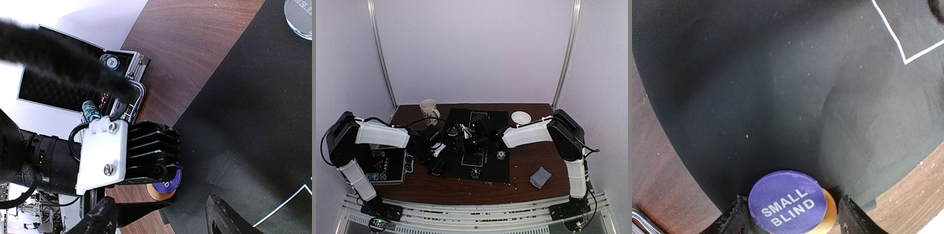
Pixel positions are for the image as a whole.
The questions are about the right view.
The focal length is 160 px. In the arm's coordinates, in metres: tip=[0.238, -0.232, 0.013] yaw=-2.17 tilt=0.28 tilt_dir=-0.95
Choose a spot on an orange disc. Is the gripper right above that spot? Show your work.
Orange disc: at (829, 210)
Spot straight below the gripper: (794, 205)
Error right in the picture ~ 0.020 m
Error up in the picture ~ 0.001 m
Picture right, in the arm's axes = (cos(yaw), sin(yaw)) = (cos(-2.17), sin(-2.17)) = (-0.564, -0.826)
Picture up, in the arm's axes = (-sin(yaw), cos(yaw)) = (0.826, -0.564)
Move = error right * picture right + error up * picture up = 0.020 * (-0.564, -0.826) + 0.001 * (0.826, -0.564) = (-0.010, -0.017) m
Goal = tip + move = (0.238, -0.232) + (-0.010, -0.017) = (0.228, -0.249) m
Distance to move = sqrt((-0.010)**2 + (-0.017)**2) = 0.01972 m
Lined up (within 0.02 m)? 0.01972 < 0.02, so yes
